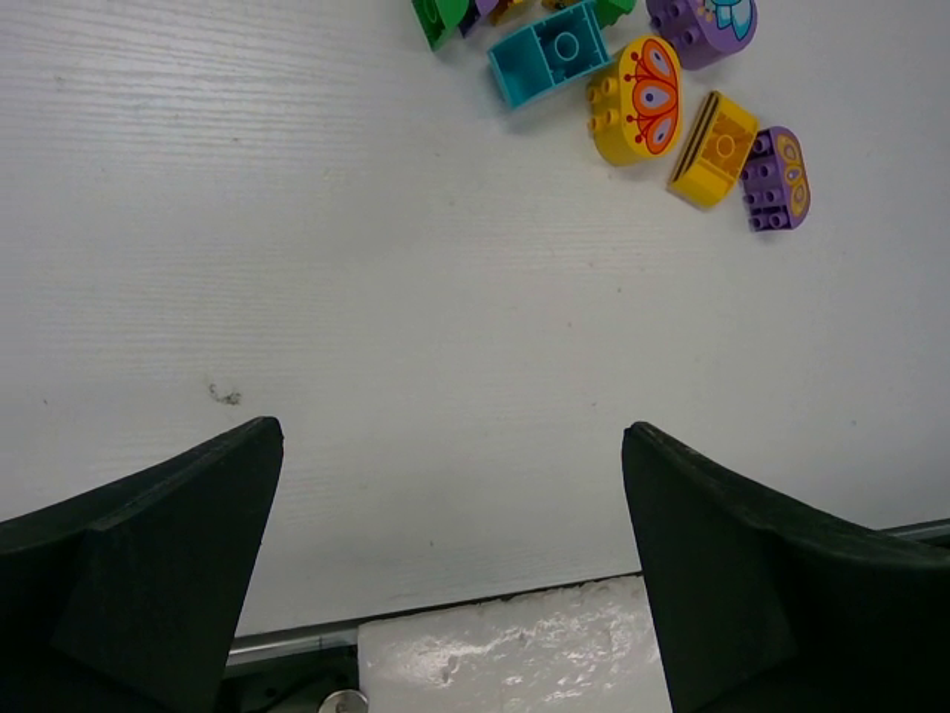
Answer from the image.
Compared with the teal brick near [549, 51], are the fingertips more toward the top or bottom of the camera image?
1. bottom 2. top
1
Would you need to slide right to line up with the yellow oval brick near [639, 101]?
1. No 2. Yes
2
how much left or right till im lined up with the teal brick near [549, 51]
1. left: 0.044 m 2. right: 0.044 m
2
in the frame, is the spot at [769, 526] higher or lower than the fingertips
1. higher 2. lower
2
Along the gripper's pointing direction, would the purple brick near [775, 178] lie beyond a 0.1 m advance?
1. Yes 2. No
1
